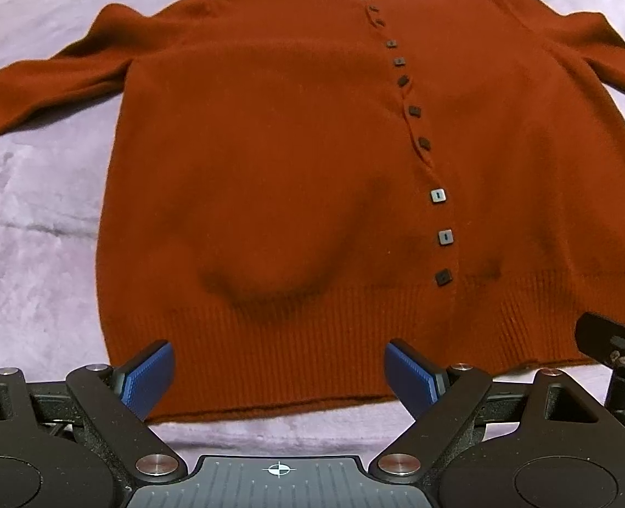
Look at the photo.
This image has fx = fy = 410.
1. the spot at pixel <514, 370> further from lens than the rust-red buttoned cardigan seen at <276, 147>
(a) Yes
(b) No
(b)
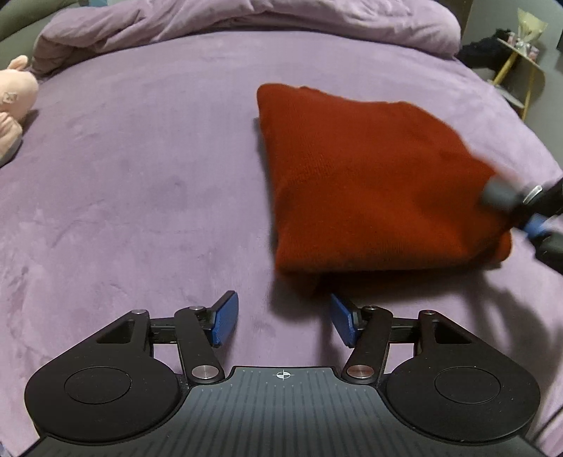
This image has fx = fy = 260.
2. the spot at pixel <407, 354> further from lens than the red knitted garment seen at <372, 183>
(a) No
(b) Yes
(a)
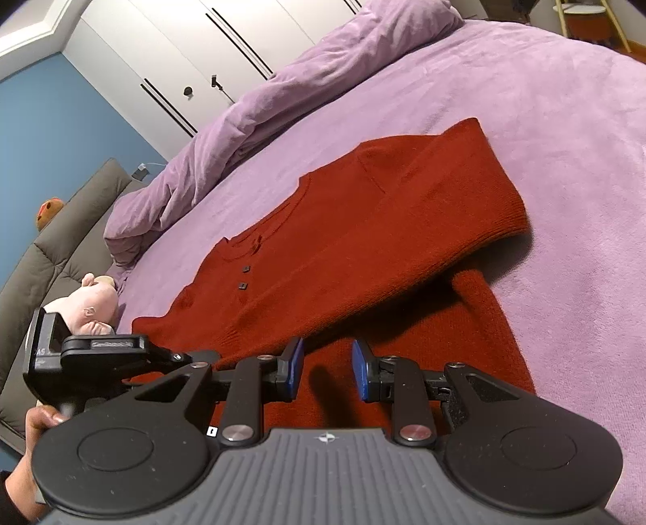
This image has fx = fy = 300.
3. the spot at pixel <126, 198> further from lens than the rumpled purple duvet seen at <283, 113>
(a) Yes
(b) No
(a)
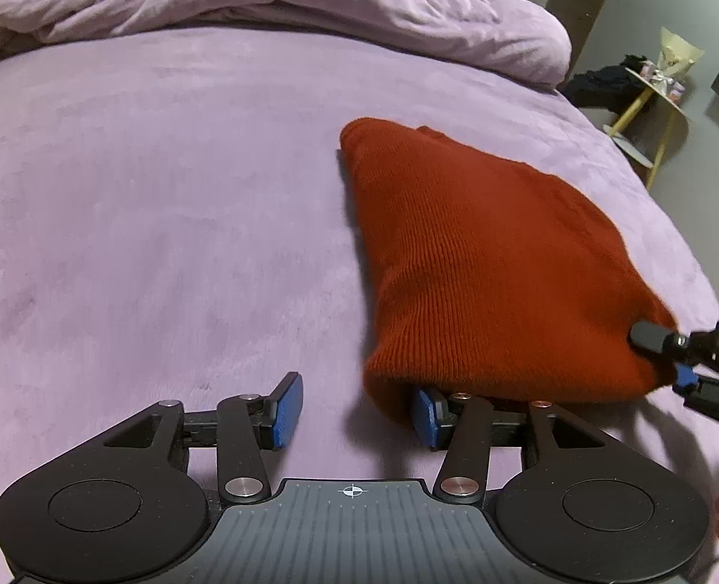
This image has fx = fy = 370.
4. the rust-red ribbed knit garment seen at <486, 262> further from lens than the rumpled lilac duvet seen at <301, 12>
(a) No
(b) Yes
(a)
